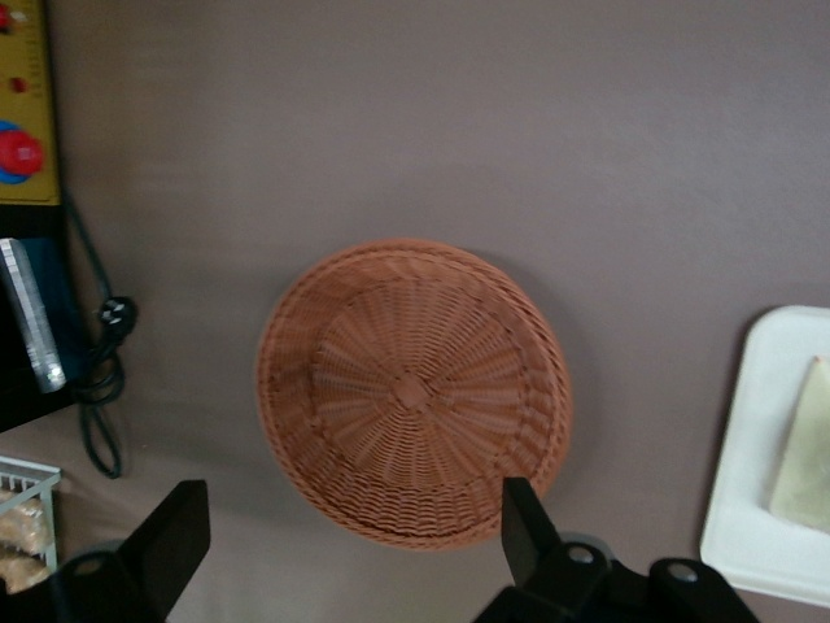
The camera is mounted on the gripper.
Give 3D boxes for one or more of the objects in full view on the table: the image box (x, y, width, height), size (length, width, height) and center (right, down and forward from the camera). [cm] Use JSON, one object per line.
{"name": "black power cord", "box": [66, 197, 71, 282], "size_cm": [32.2, 8.4, 2.6], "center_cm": [-35.5, 4.4, 57.4]}

